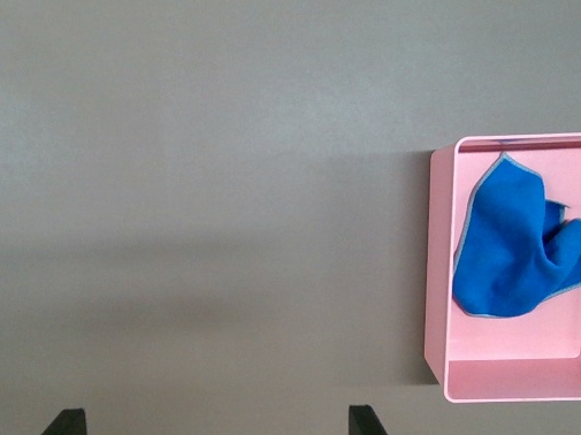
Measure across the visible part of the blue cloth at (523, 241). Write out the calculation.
True span ≈ 18.8 cm
Edges: (460, 306), (561, 204)
Span in the image = √((561 − 460)² + (306 − 204)²) = 144 px
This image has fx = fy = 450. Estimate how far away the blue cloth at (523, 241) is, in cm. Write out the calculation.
Distance from the camera = focal length × true span / span in the image = 450 × 18.8 / 144 = 58.8 cm
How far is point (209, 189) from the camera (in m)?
0.612
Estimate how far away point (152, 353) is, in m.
0.661
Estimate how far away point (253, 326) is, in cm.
64.7
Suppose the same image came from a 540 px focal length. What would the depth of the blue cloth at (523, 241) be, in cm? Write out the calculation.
Distance from the camera = focal length × true span / span in the image = 540 × 18.8 / 144 = 70.5 cm
